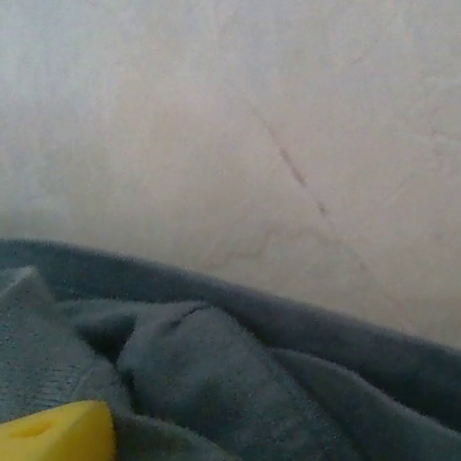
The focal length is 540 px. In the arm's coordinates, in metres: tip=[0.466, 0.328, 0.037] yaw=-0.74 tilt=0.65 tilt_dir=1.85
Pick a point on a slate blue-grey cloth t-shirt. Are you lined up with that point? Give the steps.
Slate blue-grey cloth t-shirt: at (282, 424)
Where the gripper would land if it went straight down: (318, 426)
Error right in the image ≈ -0.006 m
Error up in the image ≈ 0.000 m
Image right, in the arm's axes = (cos(yaw), sin(yaw)) = (cos(-0.74), sin(-0.74)) = (0.738, -0.674)
Image up, in the arm's axes = (-sin(yaw), cos(yaw)) = (0.674, 0.738)
Move = error right · image right + error up · image up = -0.006 · (0.738, -0.674) + 0.000 · (0.674, 0.738) = (-0.004, 0.004) m
Goal = tip + move = (0.466, 0.328) + (-0.004, 0.004) = (0.462, 0.332) m
Length of the move = √((-0.004)² + 0.004²) = 0.006 m
Lined up (within 0.02 m)? 0.006 < 0.02, so yes
